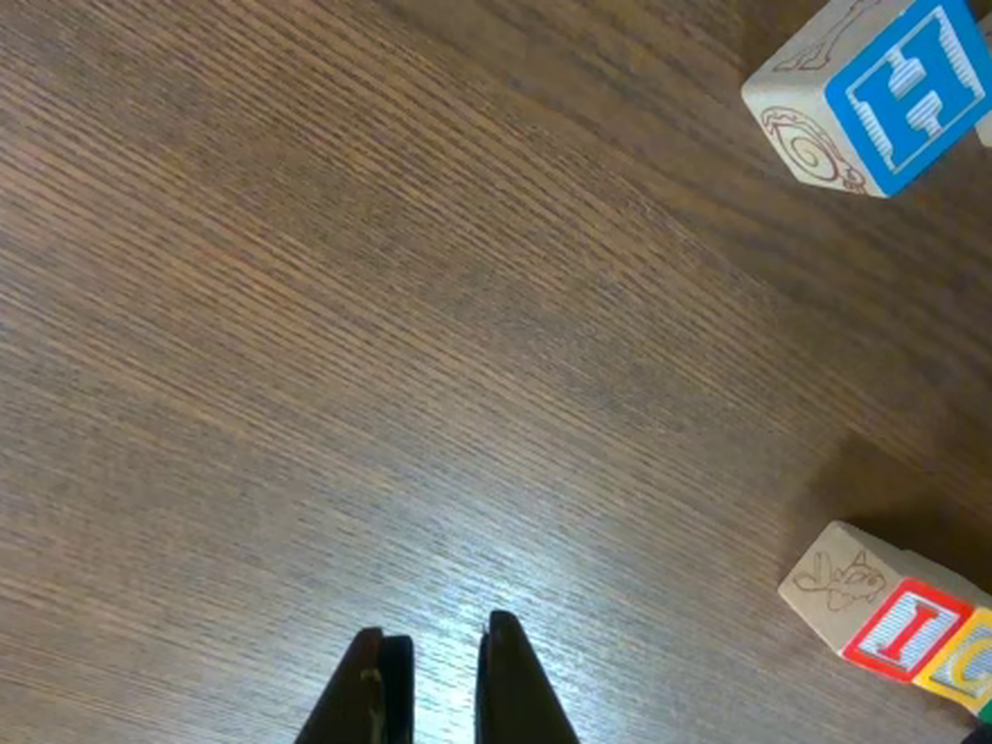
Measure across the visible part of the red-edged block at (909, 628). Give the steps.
Actual size: about 2.9 cm
Edges: (873, 670), (941, 592)
Size in pixels = sqrt((941 - 873)^2 + (670 - 592)^2) = 103 px
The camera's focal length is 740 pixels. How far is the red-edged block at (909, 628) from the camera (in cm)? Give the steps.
Distance from the camera = focal length * actual size / size in pixels = 740 * 2.9 / 103 = 20.8 cm
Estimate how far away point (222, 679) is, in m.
0.213
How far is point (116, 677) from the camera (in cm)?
20.8
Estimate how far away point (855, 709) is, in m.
0.258
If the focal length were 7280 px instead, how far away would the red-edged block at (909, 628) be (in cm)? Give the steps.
Distance from the camera = focal length * actual size / size in pixels = 7280 * 2.9 / 103 = 205.0 cm
